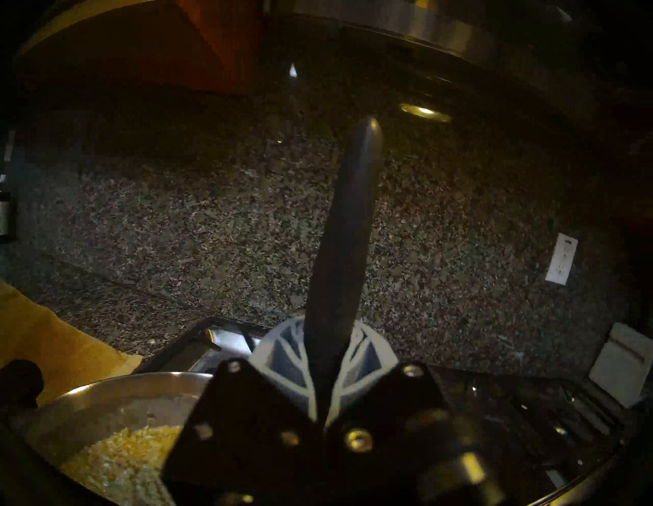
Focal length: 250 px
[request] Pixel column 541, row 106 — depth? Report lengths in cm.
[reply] 41.1 cm
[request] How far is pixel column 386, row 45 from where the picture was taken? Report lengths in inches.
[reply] 15.9 in
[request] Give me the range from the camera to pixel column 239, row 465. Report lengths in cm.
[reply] 4.6 cm
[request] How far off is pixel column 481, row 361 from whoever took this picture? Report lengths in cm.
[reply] 53.2 cm
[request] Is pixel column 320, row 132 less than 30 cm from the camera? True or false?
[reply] false
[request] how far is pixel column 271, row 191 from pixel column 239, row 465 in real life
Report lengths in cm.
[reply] 47.5 cm
